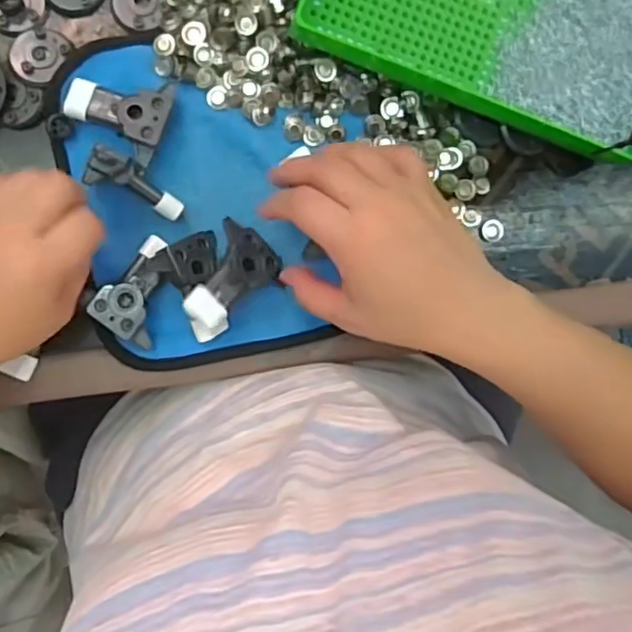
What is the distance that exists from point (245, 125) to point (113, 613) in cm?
29.1

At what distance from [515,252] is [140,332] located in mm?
260

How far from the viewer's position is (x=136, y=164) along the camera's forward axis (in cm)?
35.7

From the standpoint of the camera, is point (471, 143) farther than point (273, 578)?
Yes

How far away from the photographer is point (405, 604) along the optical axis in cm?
25.6

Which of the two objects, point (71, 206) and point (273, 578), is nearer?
point (273, 578)

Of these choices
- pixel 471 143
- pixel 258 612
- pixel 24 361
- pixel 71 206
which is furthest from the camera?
pixel 471 143

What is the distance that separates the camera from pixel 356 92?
0.401 m

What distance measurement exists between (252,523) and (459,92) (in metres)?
0.287

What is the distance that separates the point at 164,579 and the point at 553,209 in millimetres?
346

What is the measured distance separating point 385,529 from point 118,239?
0.771 feet

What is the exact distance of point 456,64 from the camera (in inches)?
15.85

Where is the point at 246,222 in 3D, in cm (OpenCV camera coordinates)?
(-4.8, -6.3, 39.7)

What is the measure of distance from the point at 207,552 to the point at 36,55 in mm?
313

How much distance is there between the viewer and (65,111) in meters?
0.365

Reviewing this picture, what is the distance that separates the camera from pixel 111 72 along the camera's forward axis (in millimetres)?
372

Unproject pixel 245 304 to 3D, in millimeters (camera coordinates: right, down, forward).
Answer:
(-49, -9, 402)

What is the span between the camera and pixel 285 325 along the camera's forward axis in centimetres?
39.5

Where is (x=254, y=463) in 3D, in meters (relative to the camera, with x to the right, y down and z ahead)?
(-0.038, 0.083, 0.356)

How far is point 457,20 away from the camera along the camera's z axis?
39.8cm

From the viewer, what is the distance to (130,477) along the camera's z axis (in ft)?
1.309

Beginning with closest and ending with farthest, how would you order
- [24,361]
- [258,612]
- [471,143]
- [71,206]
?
[258,612] < [71,206] < [24,361] < [471,143]
